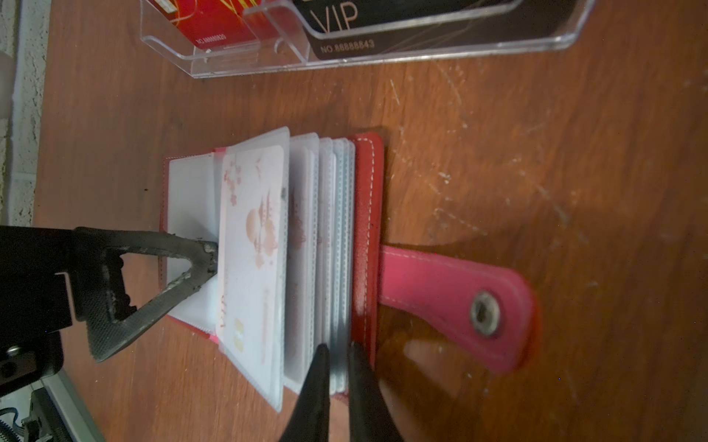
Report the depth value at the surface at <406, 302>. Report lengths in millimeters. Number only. 90
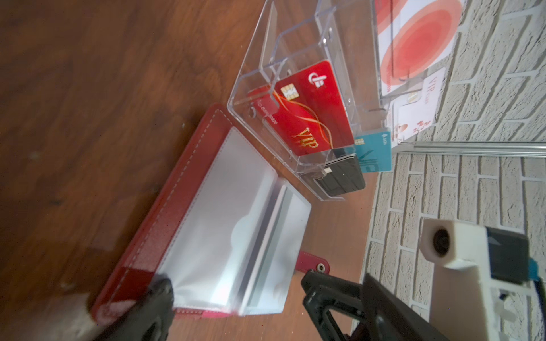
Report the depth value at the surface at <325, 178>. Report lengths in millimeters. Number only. 212
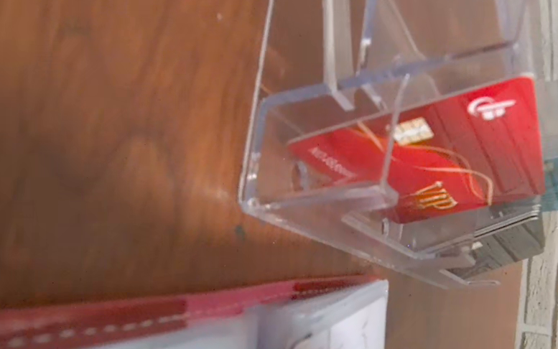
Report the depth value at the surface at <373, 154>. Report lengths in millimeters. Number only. 112
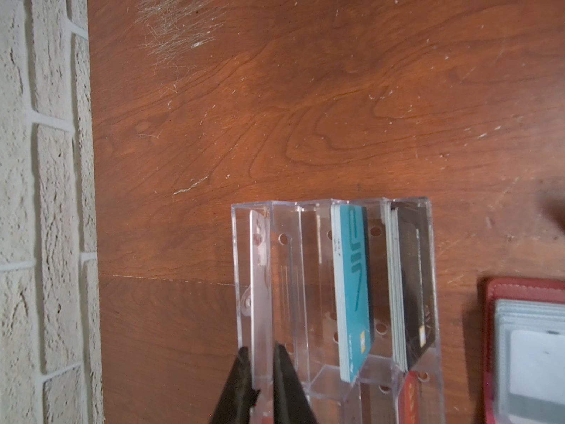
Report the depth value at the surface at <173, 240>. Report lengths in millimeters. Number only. 267
